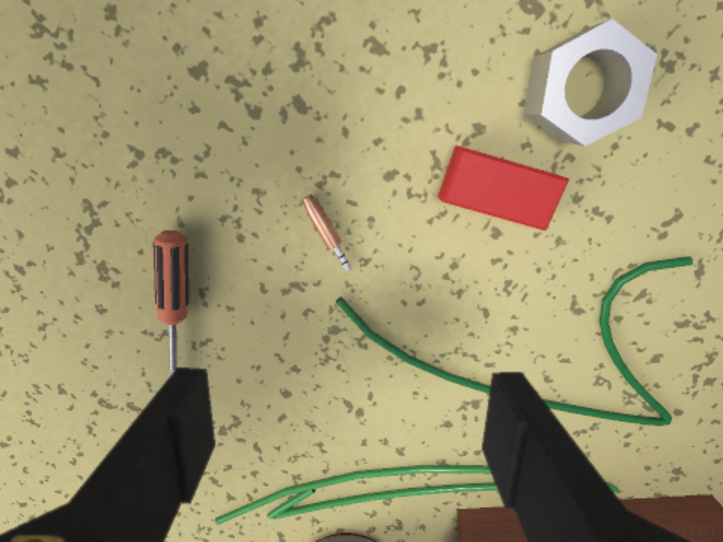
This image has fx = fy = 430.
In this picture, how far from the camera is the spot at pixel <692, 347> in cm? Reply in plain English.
The camera is 22.7 cm from the spot at pixel <692, 347>.
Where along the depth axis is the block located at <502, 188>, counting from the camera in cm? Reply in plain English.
Approximately 18.4 cm.
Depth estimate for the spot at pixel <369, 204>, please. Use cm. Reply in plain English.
Approximately 20.2 cm.
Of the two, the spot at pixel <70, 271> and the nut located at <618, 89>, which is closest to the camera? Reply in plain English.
Should be the nut located at <618, 89>.
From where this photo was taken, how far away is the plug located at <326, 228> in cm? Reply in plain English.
It's 19.9 cm away.
